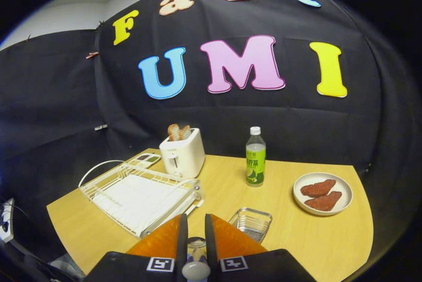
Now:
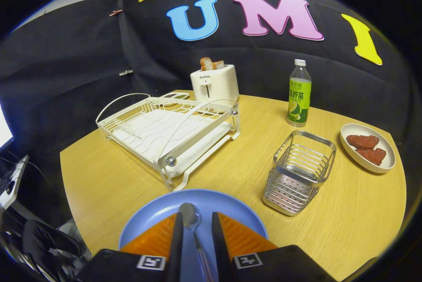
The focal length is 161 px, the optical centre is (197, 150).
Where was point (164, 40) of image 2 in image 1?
[136, 94]
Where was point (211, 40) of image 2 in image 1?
[179, 98]
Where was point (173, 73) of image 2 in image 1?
[145, 130]
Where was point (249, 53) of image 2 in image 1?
[213, 112]
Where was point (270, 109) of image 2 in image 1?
[233, 170]
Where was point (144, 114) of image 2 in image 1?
[121, 180]
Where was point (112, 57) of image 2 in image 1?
[88, 109]
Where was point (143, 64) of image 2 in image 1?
[117, 118]
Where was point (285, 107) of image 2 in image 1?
[247, 165]
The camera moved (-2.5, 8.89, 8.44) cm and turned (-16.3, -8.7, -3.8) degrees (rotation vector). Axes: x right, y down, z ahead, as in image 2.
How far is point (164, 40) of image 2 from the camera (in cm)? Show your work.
Same point in image 1: (136, 94)
Lens distortion: too large to triangulate
Depth by eye ≈ 68.3 cm
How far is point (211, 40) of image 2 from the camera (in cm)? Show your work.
Same point in image 1: (179, 98)
Lens distortion: too large to triangulate
Depth by eye ≈ 57.1 cm
